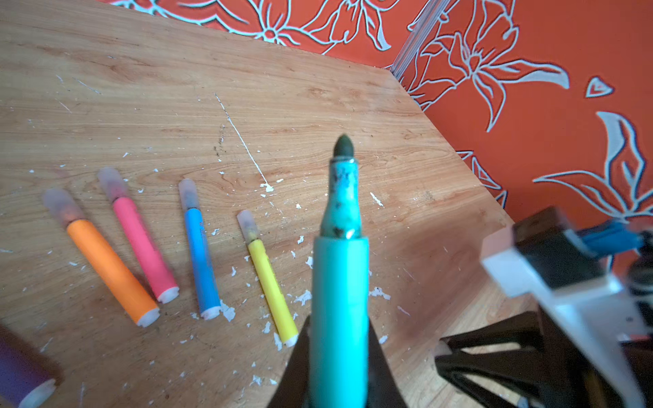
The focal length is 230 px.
<question>How far is the orange pen at (110, 269) from the green pen at (339, 275) in centimeters? Number only.</question>
<answer>21.6</answer>
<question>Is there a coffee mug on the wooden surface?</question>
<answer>No, there is no coffee mug on the wooden surface.</answer>
<question>Assess if the orange pen at (110, 269) is at a larger distance from the camera than the green pen at (339, 275). Reply YES or NO.</question>
<answer>YES</answer>
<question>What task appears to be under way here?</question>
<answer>A gripper seems to be handling a marker, possibly to put its cap on or having just taken it off.</answer>
<question>Out of the surface at (447, 366) and the surface at (569, 392), which is closer in?</question>
<answer>surface at (569, 392)</answer>
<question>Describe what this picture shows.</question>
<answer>A gripper holds an uncapped teal marker upright above a wooden surface where several colorful capped markers and small white scraps lie, with a red floral-patterned backdrop behind and another gripper-like device at the right.</answer>
<question>The surface at (78, 377) — depth in centimeters? Number only.</question>
<answer>15.1</answer>
